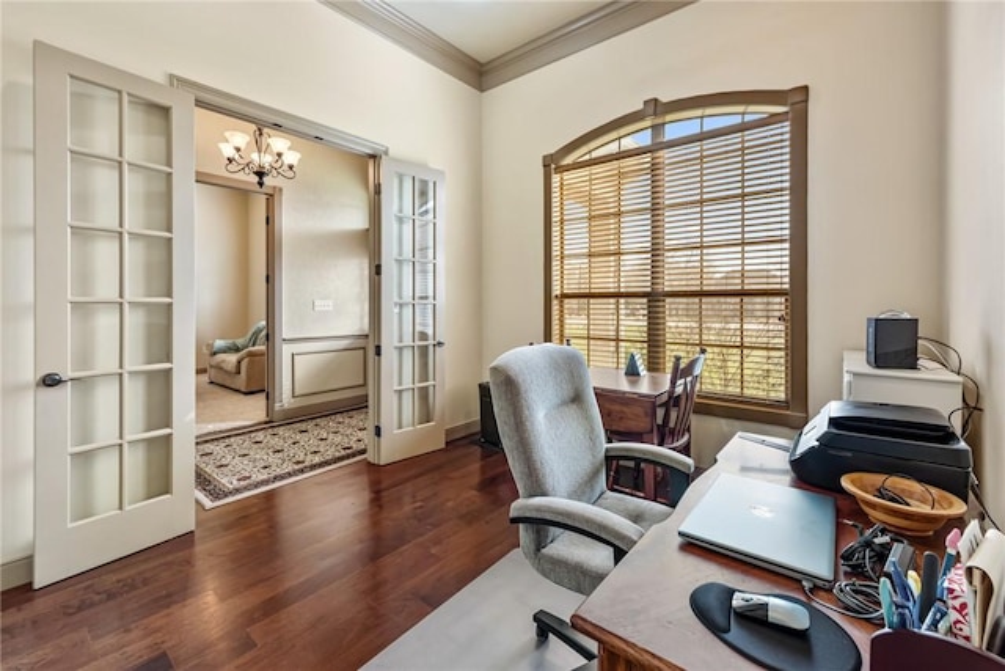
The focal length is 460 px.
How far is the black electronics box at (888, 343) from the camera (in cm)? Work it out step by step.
Edge pixels: (892, 316), (892, 369)
Physical size across the view ≈ 23.6 cm
Size in the image = 369 - 316 = 53 px
Depth = focal length * physical size / size in the image = 460 * 23.6 / 53 = 204.8 cm
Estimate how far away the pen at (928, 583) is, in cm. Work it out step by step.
Edge pixels: (928, 551), (921, 623)
Physical size across the view ≈ 9.9 cm
Size in the image = sqrt((928 - 921)^2 + (623 - 551)^2) = 72 px
Depth = focal length * physical size / size in the image = 460 * 9.9 / 72 = 63.2 cm
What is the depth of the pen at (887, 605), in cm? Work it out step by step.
Edge pixels: (883, 576), (892, 629)
Physical size across the view ≈ 7.1 cm
Size in the image = sqrt((892 - 883)^2 + (629 - 576)^2) = 54 px
Depth = focal length * physical size / size in the image = 460 * 7.1 / 54 = 60.5 cm
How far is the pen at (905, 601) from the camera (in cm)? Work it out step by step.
Edge pixels: (900, 566), (910, 628)
Physical size across the view ≈ 8.6 cm
Size in the image = sqrt((910 - 900)^2 + (628 - 566)^2) = 63 px
Depth = focal length * physical size / size in the image = 460 * 8.6 / 63 = 62.8 cm
